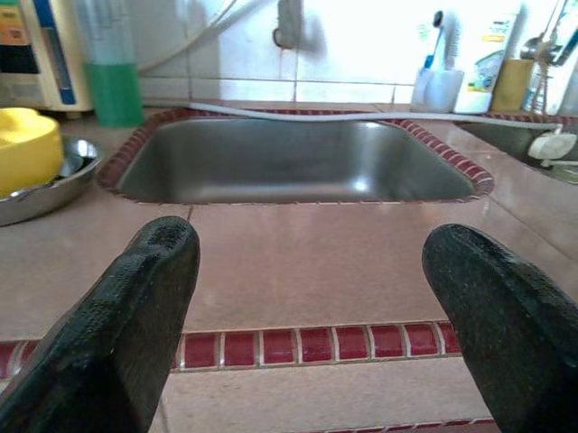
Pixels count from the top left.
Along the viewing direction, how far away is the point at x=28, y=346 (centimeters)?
18.3 centimeters
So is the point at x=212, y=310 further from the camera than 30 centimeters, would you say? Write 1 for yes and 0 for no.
0
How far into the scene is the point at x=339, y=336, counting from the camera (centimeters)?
19.6 centimeters
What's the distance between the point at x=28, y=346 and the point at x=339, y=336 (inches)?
6.2 inches
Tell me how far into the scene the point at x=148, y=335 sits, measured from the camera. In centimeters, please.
6.9 centimeters
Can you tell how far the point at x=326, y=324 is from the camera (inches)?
8.0 inches
